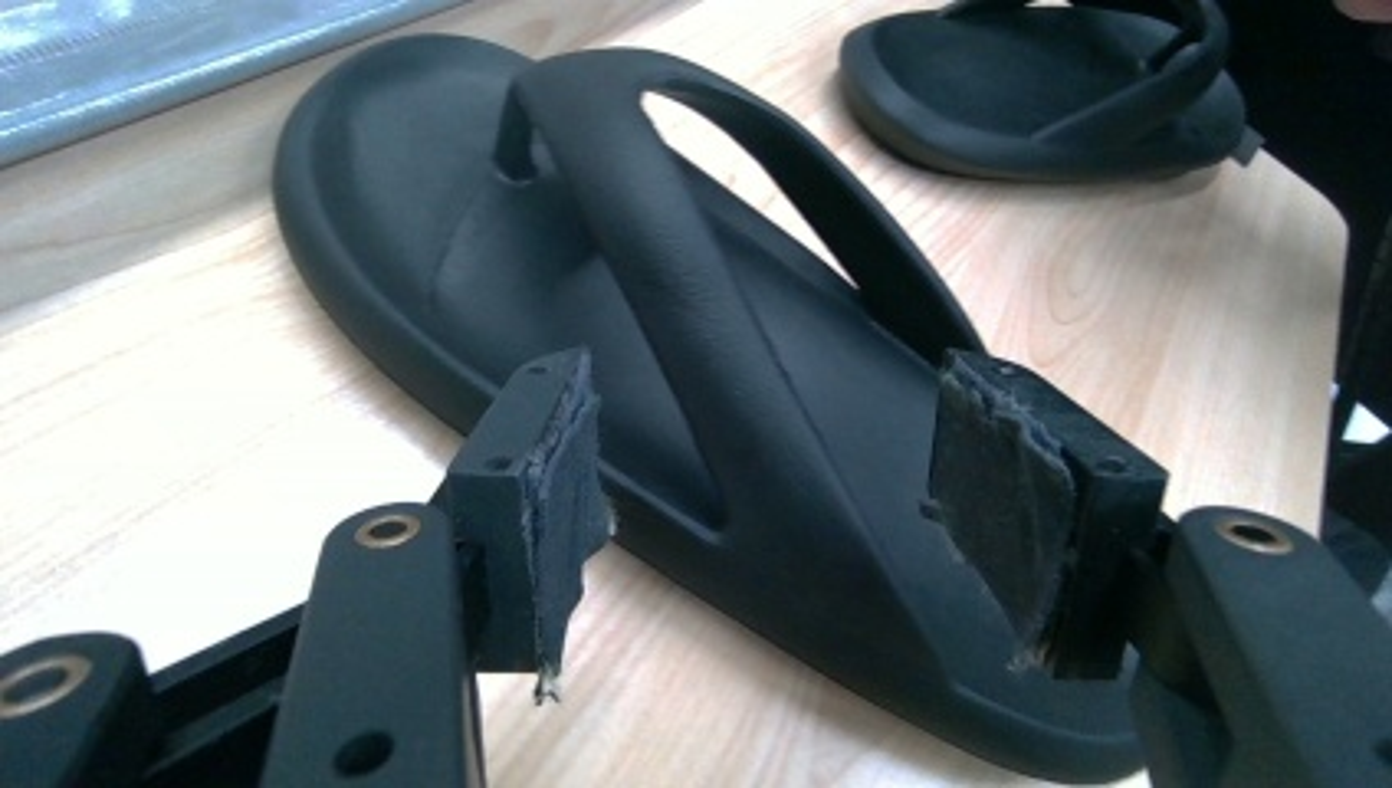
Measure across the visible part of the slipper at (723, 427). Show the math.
True span ≈ 11.3 cm
Edge pixels: (635, 553), (879, 207)
Apparent span = √((879 - 635)² + (553 - 207)²) = 423 px
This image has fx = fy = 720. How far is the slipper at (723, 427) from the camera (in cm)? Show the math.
Distance from the camera = focal length × true span / apparent span = 720 × 11.3 / 423 = 19.2 cm
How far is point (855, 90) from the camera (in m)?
0.289
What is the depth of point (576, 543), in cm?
9.3
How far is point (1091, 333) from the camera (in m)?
0.286
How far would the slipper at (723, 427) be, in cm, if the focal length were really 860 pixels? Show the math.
Distance from the camera = focal length × true span / apparent span = 860 × 11.3 / 423 = 23.0 cm
